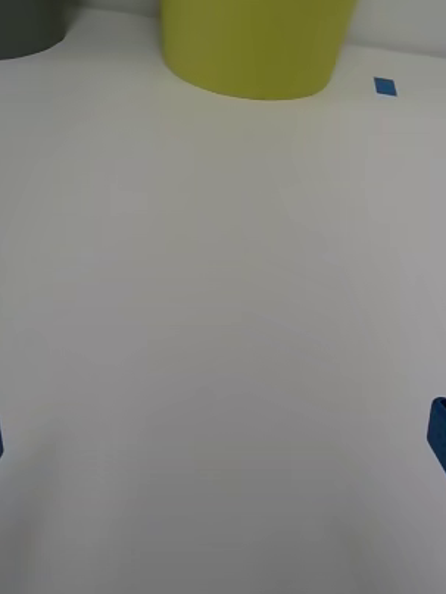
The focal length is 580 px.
Query: Judging by depth only, is pixel (286, 238) nearer to the viewer than pixel (24, 397)?
1. No
2. Yes
Result: 1.
Query: Which is farther away in this picture, pixel (274, 268) or pixel (330, 487)?
1. pixel (330, 487)
2. pixel (274, 268)
Result: 2.
Query: Are the camera and pixel (402, 309) separated by more than 56cm?
1. Yes
2. No
Result: 2.
Query: Say the depth of pixel (72, 281).
1. 94.6cm
2. 52.4cm
3. 29.1cm
Result: 3.
Query: Please compute the straight-line distance between pixel (330, 487) and pixel (286, 238).
1. 15.3cm
2. 31.3cm
3. 64.2cm
4. 7.4cm
Result: 1.
Query: Distance of pixel (137, 481) from the lens?
1. 73.6cm
2. 40.2cm
3. 21.9cm
4. 12.0cm
Result: 3.
Query: What is the direct line distance between pixel (137, 481) and pixel (72, 281)?
1. 11.3cm
2. 52.5cm
3. 24.4cm
Result: 1.
